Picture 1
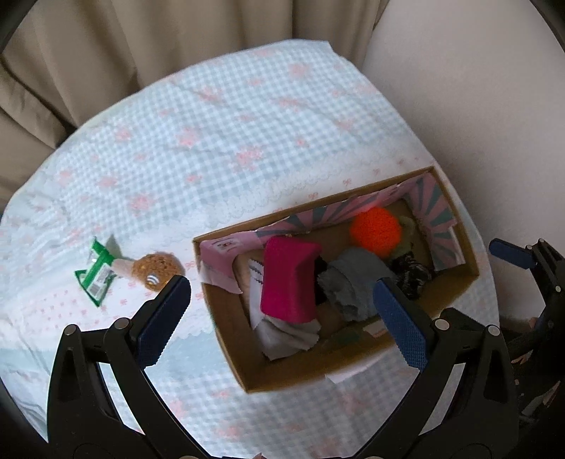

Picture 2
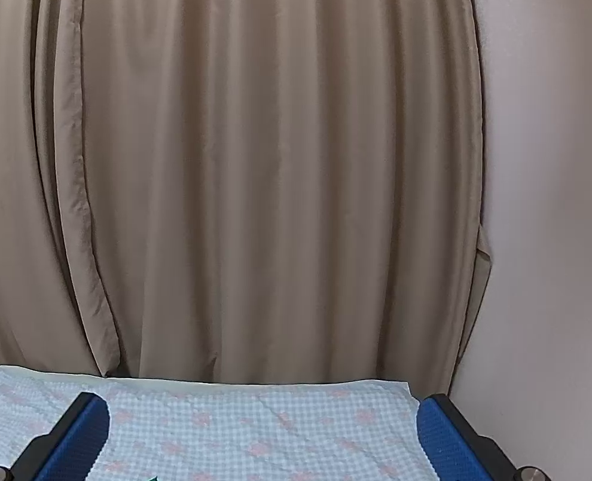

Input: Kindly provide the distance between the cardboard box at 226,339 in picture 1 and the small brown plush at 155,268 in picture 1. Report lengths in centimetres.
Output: Around 14.2 centimetres, point to point.
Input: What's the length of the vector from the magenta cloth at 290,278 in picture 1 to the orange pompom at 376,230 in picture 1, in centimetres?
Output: Approximately 11.7 centimetres.
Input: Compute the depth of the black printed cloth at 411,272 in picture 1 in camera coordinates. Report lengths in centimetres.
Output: It's roughly 21.6 centimetres from the lens.
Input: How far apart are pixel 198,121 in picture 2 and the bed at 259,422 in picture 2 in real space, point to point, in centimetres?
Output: Close to 72.8 centimetres.
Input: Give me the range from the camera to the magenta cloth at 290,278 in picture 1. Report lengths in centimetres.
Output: The magenta cloth at 290,278 in picture 1 sits about 22.0 centimetres away.
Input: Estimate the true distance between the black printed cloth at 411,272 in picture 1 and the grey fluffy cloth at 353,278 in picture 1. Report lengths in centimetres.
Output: Estimated: 7.3 centimetres.
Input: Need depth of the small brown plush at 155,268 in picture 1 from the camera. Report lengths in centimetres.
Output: Maybe 25.0 centimetres.
